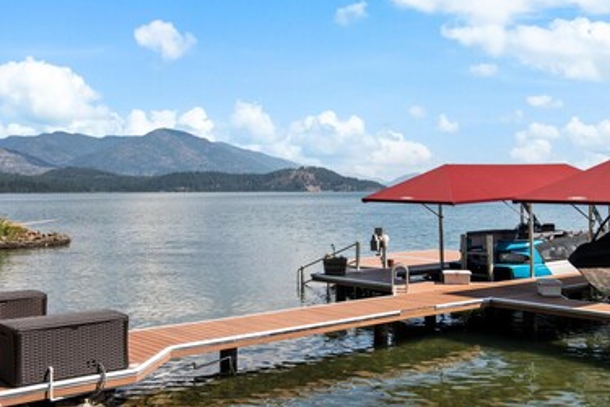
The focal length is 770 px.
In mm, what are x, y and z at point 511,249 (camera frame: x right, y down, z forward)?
(6349, 1430, 23175)

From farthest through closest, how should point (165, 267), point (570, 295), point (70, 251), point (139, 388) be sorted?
point (70, 251)
point (165, 267)
point (570, 295)
point (139, 388)

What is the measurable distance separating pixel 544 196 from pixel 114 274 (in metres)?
20.8

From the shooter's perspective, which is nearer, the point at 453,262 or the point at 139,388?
the point at 139,388

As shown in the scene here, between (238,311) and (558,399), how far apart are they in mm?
11832

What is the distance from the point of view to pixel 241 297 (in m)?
26.3

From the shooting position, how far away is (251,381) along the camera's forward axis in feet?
48.8

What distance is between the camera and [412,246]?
166ft

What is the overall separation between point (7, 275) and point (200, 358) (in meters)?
20.6

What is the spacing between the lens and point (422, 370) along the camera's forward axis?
15.7 m

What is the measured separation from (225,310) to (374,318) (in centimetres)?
732

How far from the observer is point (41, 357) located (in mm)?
11668

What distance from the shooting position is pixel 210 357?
53.8ft

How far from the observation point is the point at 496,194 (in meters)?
23.1

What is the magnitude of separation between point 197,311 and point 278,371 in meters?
8.02

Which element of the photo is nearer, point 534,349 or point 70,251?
point 534,349

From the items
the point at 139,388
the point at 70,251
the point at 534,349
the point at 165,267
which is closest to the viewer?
the point at 139,388

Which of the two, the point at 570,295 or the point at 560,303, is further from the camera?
the point at 570,295

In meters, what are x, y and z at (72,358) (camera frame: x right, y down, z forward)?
(-3.57, 2.40, 11.97)

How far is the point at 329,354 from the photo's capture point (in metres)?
17.3

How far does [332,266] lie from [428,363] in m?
8.46

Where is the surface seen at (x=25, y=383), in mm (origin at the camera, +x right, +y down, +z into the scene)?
(-4093, 2645, 11451)

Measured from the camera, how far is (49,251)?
4664cm
